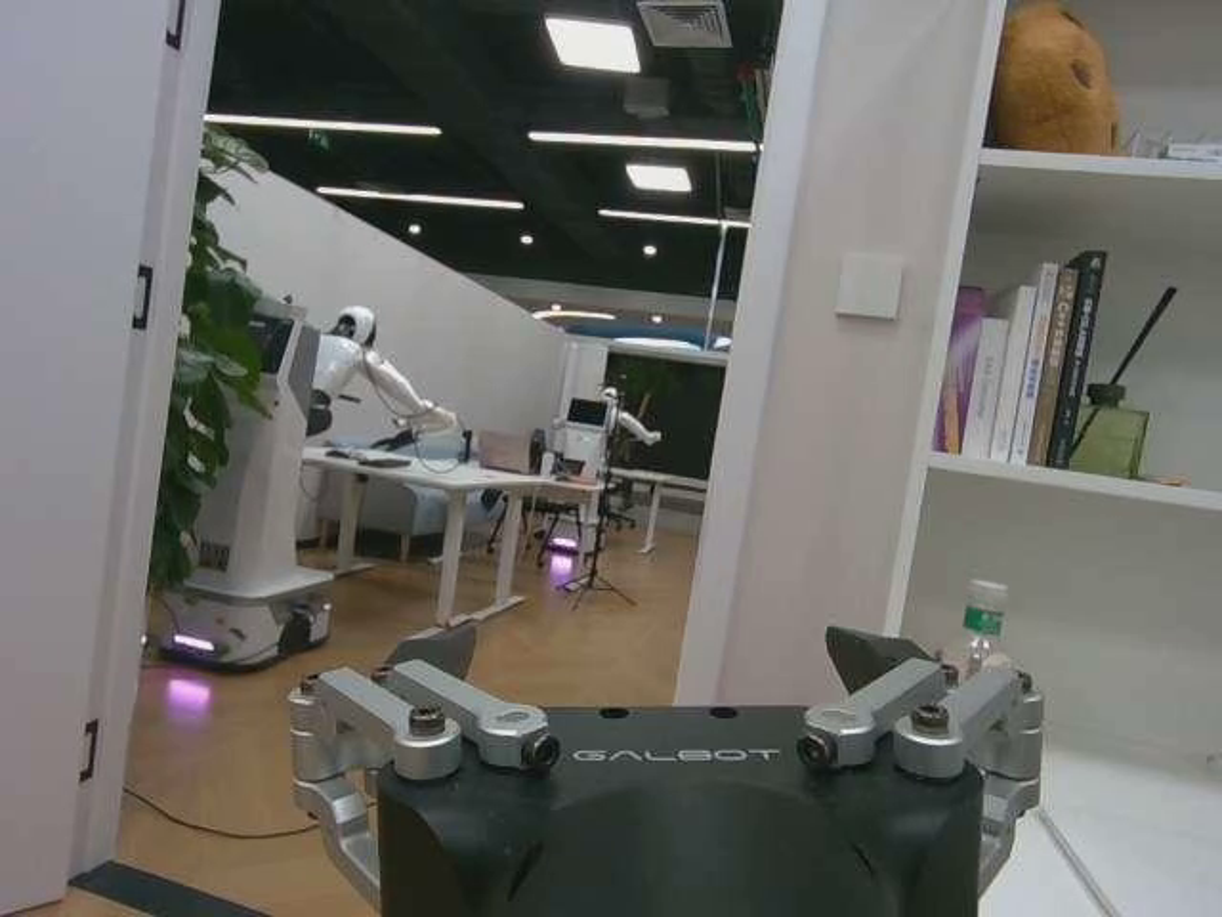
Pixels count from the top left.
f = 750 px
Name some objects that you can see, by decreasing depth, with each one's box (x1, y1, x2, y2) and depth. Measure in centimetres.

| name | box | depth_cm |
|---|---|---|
| green leafy plant | [149, 128, 267, 590] | 200.6 |
| white light switch | [836, 252, 903, 321] | 109.2 |
| green glass diffuser bottle | [1069, 384, 1149, 480] | 90.3 |
| book | [934, 287, 985, 455] | 89.2 |
| book | [962, 317, 1010, 458] | 88.7 |
| book | [989, 285, 1037, 462] | 87.3 |
| book | [1008, 262, 1060, 464] | 86.5 |
| book | [1027, 266, 1079, 466] | 86.1 |
| book | [1046, 250, 1107, 468] | 85.1 |
| clear plastic bottle | [943, 579, 1008, 684] | 84.2 |
| brown plush toy | [993, 0, 1119, 155] | 81.6 |
| white desk | [1043, 726, 1222, 917] | 76.9 |

